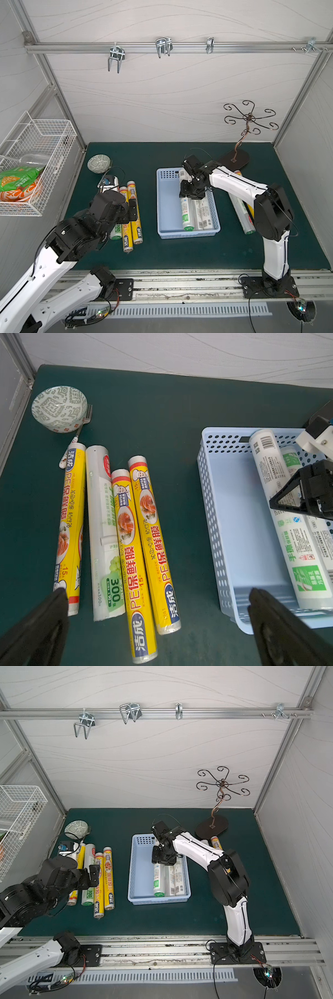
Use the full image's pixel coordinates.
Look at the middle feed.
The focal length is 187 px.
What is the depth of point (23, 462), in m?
0.414
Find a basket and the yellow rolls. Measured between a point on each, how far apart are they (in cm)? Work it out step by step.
Basket: at (217, 521), depth ≈ 30.8 cm
Yellow rolls: at (151, 545), depth ≈ 32.5 cm
Difference in the image plane ≈ 11.9 cm
Depth difference = 32.5 - 30.8 = 1.7 cm
Straight-line distance = sqrt(difference in the image plane^2 + depth difference^2) = sqrt(11.9^2 + 1.7^2) = 12.0 cm
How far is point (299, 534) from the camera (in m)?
0.315
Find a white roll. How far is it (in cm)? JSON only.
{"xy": [302, 545], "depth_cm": 31.0}
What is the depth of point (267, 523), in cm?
39.3
